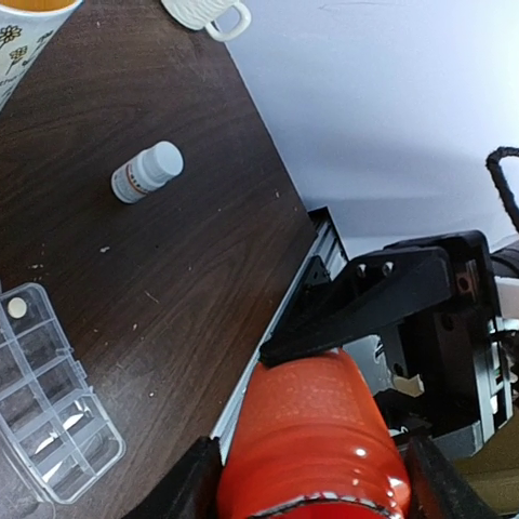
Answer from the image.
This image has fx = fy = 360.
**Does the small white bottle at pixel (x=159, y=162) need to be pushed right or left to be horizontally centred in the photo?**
right

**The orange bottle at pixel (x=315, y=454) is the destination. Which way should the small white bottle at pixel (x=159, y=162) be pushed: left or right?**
right

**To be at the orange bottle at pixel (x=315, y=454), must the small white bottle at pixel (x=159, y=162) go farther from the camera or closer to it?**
closer

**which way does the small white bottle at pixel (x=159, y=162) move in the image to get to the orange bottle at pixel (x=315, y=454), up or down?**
down

